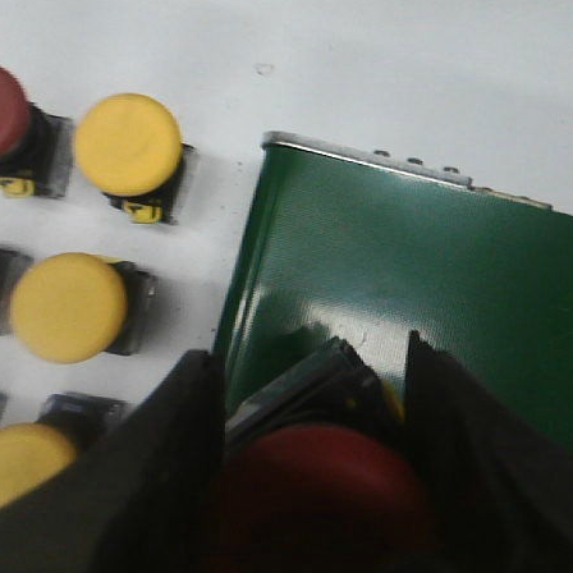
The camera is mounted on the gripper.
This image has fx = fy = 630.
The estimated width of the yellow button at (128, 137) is 38 millimetres.
